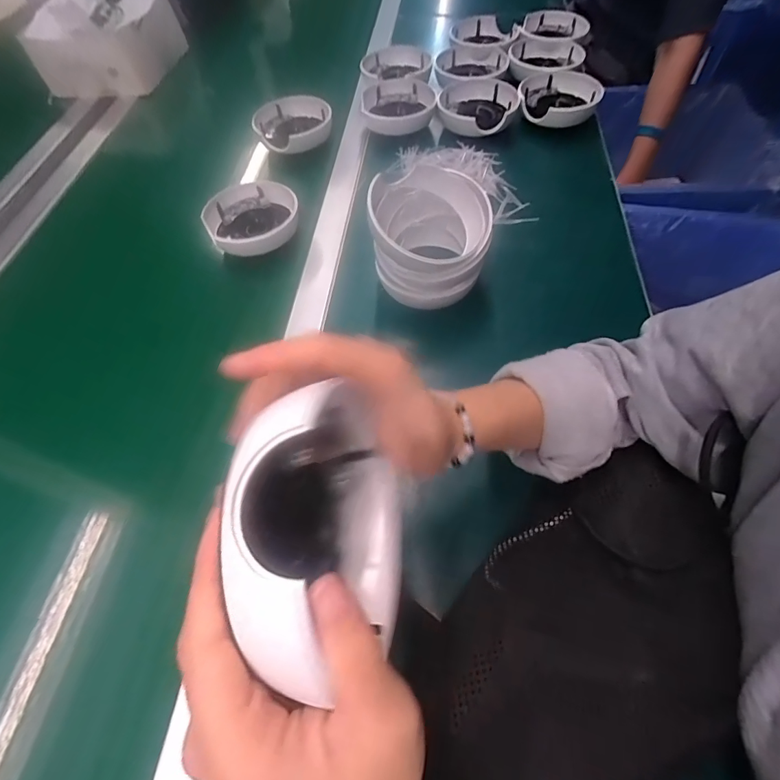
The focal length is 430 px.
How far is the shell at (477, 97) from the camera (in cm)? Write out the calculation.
Opposite edges: (436, 107), (519, 107)
True size: about 12.5 cm
Size in pixels = 519 - 436 = 83 px
Depth = focal length * true size / size in pixels = 430 * 12.5 / 83 = 64.8 cm
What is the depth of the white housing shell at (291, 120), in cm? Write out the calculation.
Opposite edges: (251, 124), (331, 124)
True size: about 12.2 cm
Size in pixels = 331 - 251 = 80 px
Depth = focal length * true size / size in pixels = 430 * 12.2 / 80 = 65.6 cm
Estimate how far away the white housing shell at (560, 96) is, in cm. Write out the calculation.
Opposite edges: (518, 92), (604, 92)
True size: about 13.0 cm
Size in pixels = 604 - 518 = 86 px
Depth = focal length * true size / size in pixels = 430 * 13.0 / 86 = 65.0 cm
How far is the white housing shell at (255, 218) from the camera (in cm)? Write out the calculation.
Opposite edges: (201, 218), (298, 218)
True size: about 12.4 cm
Size in pixels = 298 - 201 = 97 px
Depth = focal length * true size / size in pixels = 430 * 12.4 / 97 = 55.0 cm
